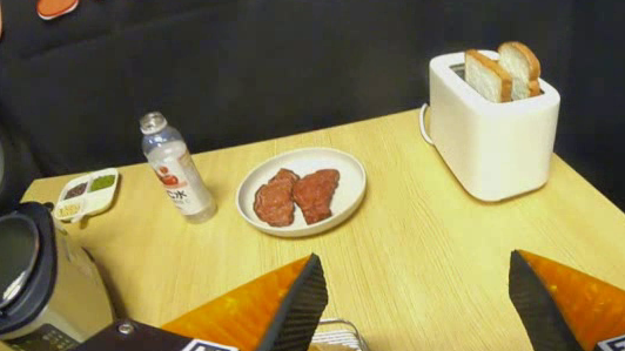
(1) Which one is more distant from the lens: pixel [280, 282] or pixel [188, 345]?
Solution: Pixel [280, 282]
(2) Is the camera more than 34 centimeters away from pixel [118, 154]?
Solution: Yep
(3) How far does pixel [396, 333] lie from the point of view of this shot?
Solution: 36 centimeters
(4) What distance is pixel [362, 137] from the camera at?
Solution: 69 centimeters
